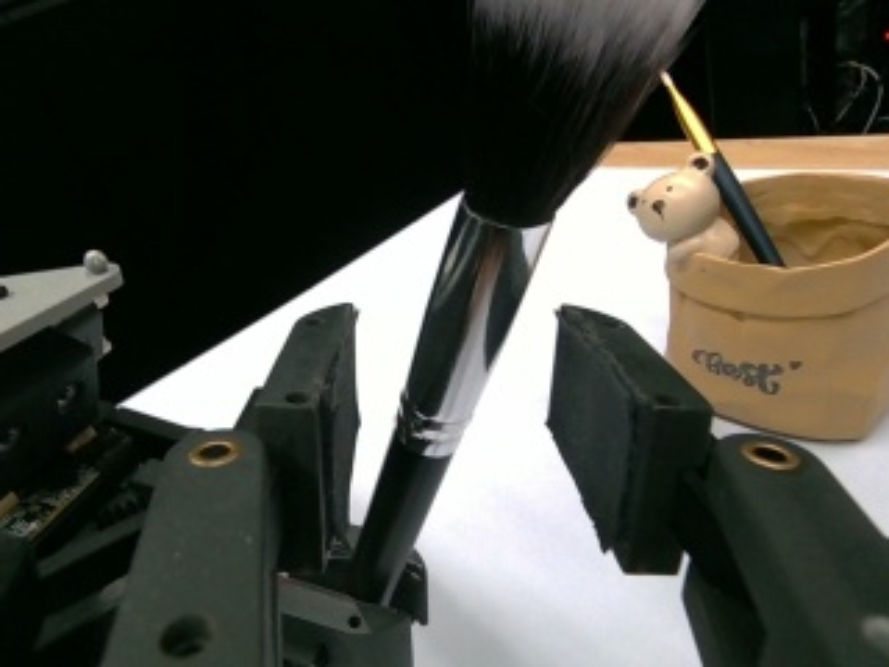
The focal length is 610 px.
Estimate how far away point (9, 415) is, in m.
0.142
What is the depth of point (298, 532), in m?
0.076
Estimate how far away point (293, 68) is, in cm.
92.2
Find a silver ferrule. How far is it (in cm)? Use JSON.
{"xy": [493, 251], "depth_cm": 8.3}
